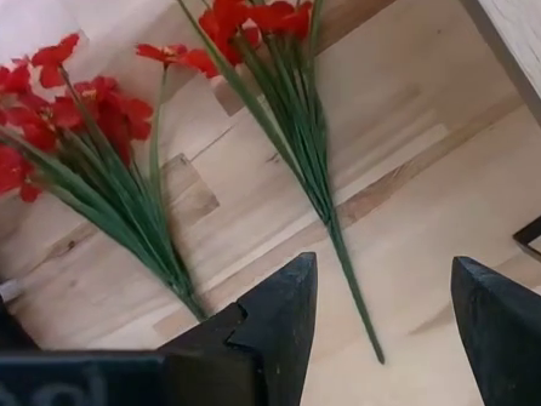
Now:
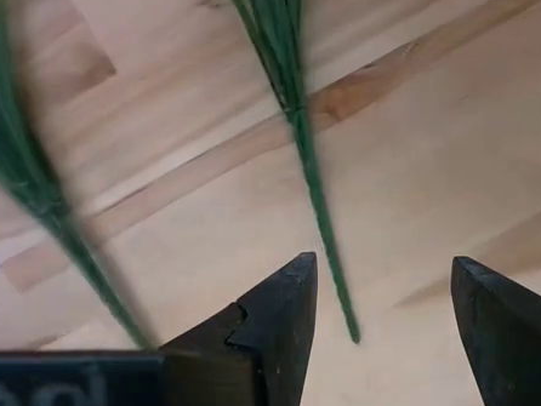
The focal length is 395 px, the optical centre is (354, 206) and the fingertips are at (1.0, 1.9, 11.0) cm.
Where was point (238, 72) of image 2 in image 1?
[291, 197]
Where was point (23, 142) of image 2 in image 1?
[170, 249]
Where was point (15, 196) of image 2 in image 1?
[166, 284]
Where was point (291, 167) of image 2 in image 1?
[329, 252]
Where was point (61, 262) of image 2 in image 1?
[191, 321]
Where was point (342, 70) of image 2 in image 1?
[354, 190]
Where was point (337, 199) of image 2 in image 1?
[360, 269]
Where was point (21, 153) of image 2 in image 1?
[170, 256]
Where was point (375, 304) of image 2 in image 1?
[393, 334]
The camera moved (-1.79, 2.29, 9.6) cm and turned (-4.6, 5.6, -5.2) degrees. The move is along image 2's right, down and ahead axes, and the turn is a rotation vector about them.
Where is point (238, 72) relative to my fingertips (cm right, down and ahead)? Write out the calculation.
Match in image 1: (291, 197)
Lens distortion: small
Corrected for the turn = (291, 197) rotated by (4.6, -5.6, 5.2) degrees = (253, 157)
Disparity in y = 157 - 72 = 85 px
Pixels from centre = 157 - 206 = -49 px
Depth = (focal length × move down - pixels from centre × move ahead) / disparity = (395 × 2.29 - (-49) × 9.6) / 85 = (904.55 - (-470.4)) / 85 = 1374.95 / 85 = 16.2 cm
Right of the camera = (x - centre x) × depth / focal length = (238 - 354) × 16.2 / 395 = -4.8 cm
Down from the camera = (y - centre y) × depth / focal length = (72 - 206) × 16.2 / 395 = -5.5 cm
Offset = (right, down, depth) - fingertips = (-4.8, -5.5, 16.2) - (1.0, 1.9, 11.0) = (-5.8, -7.4, 5.2) cm
Between the fingers? no
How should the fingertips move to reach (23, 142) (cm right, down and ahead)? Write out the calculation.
Match in image 1: (170, 249)
Lens distortion: small
Corrected for the turn = (170, 249) rotated by (4.6, -5.6, 5.2) degrees = (120, 199)
Disparity in x = 120 - 23 = 97 px
Pixels from centre = 120 - 354 = -234 px
Depth = (focal length × move right - pixels from centre × move ahead) / disparity = (395 × (-1.79) - (-234) × 9.6) / 97 = (-707.05 - (-2246.4)) / 97 = 1539.35 / 97 = 15.9 cm
Right of the camera ≈ -13.5 cm
Down from the camera ≈ -2.6 cm
Offset = (right, down, depth) - fingertips = (-13.5, -2.6, 15.9) - (1.0, 1.9, 11.0) = (-14.5, -4.5, 4.9) cm
Between the fingers? no
